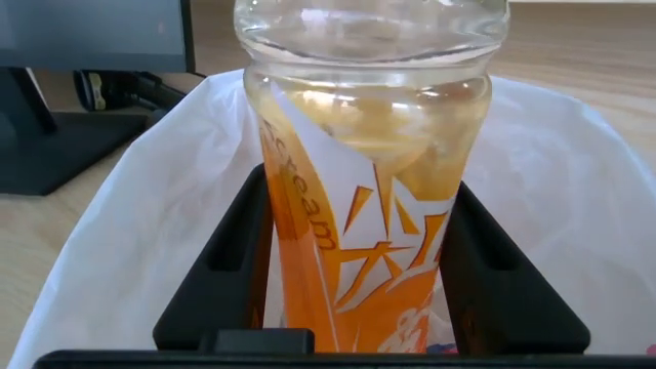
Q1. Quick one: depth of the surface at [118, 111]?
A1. around 49.3 cm

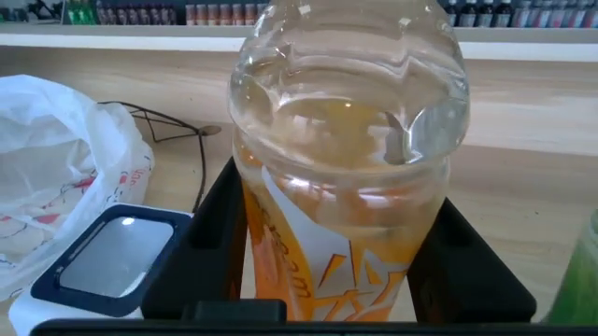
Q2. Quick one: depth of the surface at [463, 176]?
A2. around 41.6 cm

